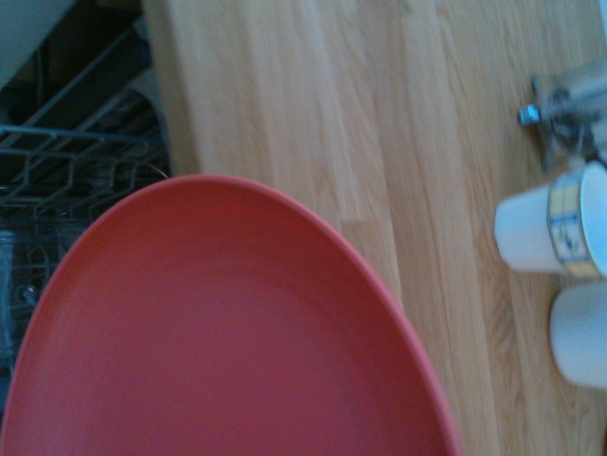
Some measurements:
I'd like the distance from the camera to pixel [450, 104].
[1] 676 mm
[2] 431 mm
2
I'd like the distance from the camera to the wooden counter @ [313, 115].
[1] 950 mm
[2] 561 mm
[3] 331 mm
3
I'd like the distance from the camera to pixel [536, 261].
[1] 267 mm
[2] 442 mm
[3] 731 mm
2
